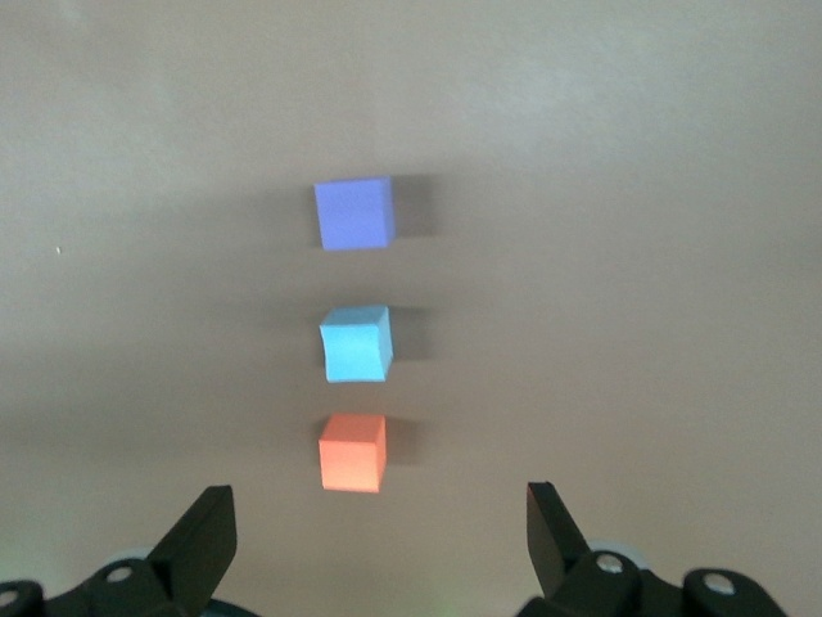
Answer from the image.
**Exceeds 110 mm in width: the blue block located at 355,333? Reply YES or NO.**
NO.

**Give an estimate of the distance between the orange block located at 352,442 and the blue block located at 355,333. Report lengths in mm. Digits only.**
128

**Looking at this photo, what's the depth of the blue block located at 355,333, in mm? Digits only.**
479

